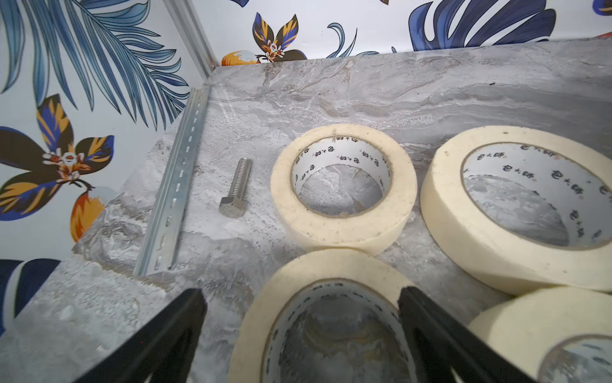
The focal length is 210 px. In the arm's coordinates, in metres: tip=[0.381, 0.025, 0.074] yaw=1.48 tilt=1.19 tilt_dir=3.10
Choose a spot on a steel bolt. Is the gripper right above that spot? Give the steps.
Steel bolt: pixel (235, 187)
Where the gripper would land: (314, 327)
Gap right in the picture ≈ -0.071 m
Gap up in the picture ≈ 0.109 m
Picture right, in the arm's axes = (cos(yaw), sin(yaw)) = (cos(1.48), sin(1.48)) = (0.091, 0.996)
Picture up, in the arm's axes = (-sin(yaw), cos(yaw)) = (-0.996, 0.091)
Move = gap right × picture right + gap up × picture up = -0.071 × (0.091, 0.996) + 0.109 × (-0.996, 0.091) = (-0.115, -0.061) m
Goal = tip + move = (0.381, 0.025) + (-0.115, -0.061) = (0.266, -0.036) m
Length of the move = √((-0.115)² + (-0.061)²) = 0.130 m
Lined up (within 0.02 m)? 0.130 ≥ 0.02, so no
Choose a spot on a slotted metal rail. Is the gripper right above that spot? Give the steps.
Slotted metal rail: pixel (175, 186)
Where the gripper would land: (314, 327)
Gap right in the picture ≈ -0.152 m
Gap up in the picture ≈ 0.131 m
Picture right, in the arm's axes = (cos(yaw), sin(yaw)) = (cos(1.48), sin(1.48)) = (0.091, 0.996)
Picture up, in the arm's axes = (-sin(yaw), cos(yaw)) = (-0.996, 0.091)
Move = gap right × picture right + gap up × picture up = -0.152 × (0.091, 0.996) + 0.131 × (-0.996, 0.091) = (-0.144, -0.139) m
Goal = tip + move = (0.381, 0.025) + (-0.144, -0.139) = (0.237, -0.114) m
Length of the move = √((-0.144)² + (-0.139)²) = 0.200 m
Lined up (within 0.02 m)? 0.200 ≥ 0.02, so no
